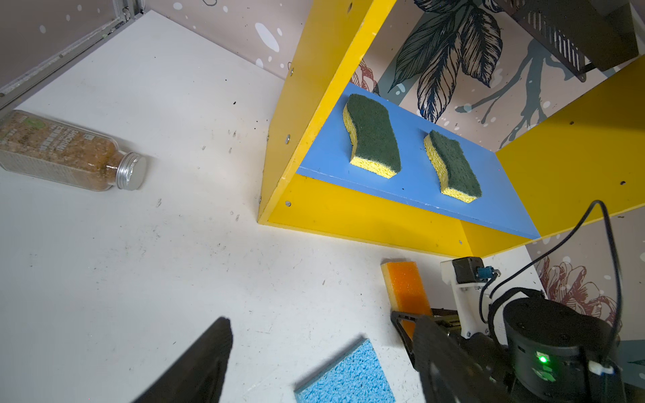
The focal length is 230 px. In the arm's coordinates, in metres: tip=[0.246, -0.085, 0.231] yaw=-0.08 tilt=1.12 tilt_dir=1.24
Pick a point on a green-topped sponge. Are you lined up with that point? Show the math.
Green-topped sponge: pixel (366, 116)
Spot straight below the gripper: (231, 350)
Offset right in the image ≈ 0.098 m
Offset up in the image ≈ 0.242 m
Image right, in the arm's axes = (cos(yaw), sin(yaw)) = (cos(-0.08), sin(-0.08)) = (0.997, -0.080)
Image up, in the arm's axes = (-sin(yaw), cos(yaw)) = (0.080, 0.997)
Move = offset right × image right + offset up × image up = 0.098 × (0.997, -0.080) + 0.242 × (0.080, 0.997) = (0.117, 0.233) m
Target = tip + move = (0.246, -0.085) + (0.117, 0.233) = (0.363, 0.148) m
Length of the move = √(0.117² + 0.233²) = 0.261 m
Lined up (within 0.02 m)? 0.261 ≥ 0.02, so no
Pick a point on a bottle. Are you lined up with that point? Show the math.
Bottle: pixel (52, 155)
Spot straight below the gripper: (231, 350)
Offset right in the image ≈ -0.213 m
Offset up in the image ≈ 0.152 m
Image right, in the arm's axes = (cos(yaw), sin(yaw)) = (cos(-0.08), sin(-0.08)) = (0.997, -0.080)
Image up, in the arm's axes = (-sin(yaw), cos(yaw)) = (0.080, 0.997)
Move = offset right × image right + offset up × image up = -0.213 × (0.997, -0.080) + 0.152 × (0.080, 0.997) = (-0.200, 0.169) m
Target = tip + move = (0.246, -0.085) + (-0.200, 0.169) = (0.046, 0.084) m
Length of the move = √((-0.200)² + 0.169²) = 0.262 m
Lined up (within 0.02 m)? 0.262 ≥ 0.02, so no
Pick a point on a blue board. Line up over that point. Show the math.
Blue board: pixel (498, 210)
Spot straight below the gripper: (231, 350)
Offset right in the image ≈ 0.394 m
Offset up in the image ≈ 0.191 m
Image right, in the arm's axes = (cos(yaw), sin(yaw)) = (cos(-0.08), sin(-0.08)) = (0.997, -0.080)
Image up, in the arm's axes = (-sin(yaw), cos(yaw)) = (0.080, 0.997)
Move = offset right × image right + offset up × image up = 0.394 × (0.997, -0.080) + 0.191 × (0.080, 0.997) = (0.408, 0.159) m
Target = tip + move = (0.246, -0.085) + (0.408, 0.159) = (0.654, 0.074) m
Length of the move = √(0.408² + 0.159²) = 0.438 m
Lined up already (within 0.02 m)? 0.438 ≥ 0.02, so no
